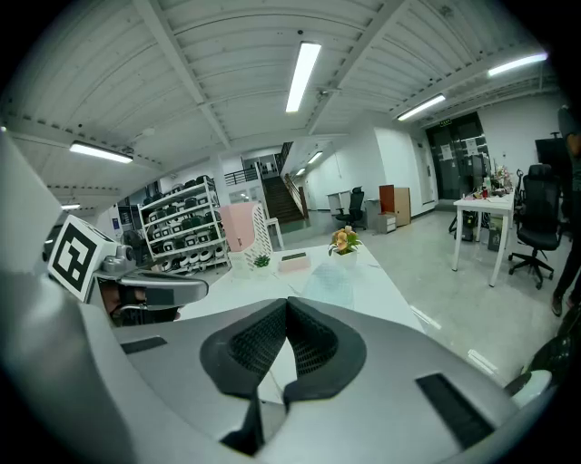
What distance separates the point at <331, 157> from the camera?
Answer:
approximately 4.10 metres
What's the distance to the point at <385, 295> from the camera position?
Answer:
approximately 0.29 metres
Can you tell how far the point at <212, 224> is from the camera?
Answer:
approximately 2.71 metres
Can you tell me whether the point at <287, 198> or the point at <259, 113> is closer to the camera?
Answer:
the point at <259, 113>
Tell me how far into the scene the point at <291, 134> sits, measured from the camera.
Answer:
approximately 3.00 metres
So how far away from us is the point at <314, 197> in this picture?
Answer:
approximately 5.01 metres
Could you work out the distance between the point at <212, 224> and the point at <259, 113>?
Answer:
approximately 2.42 metres
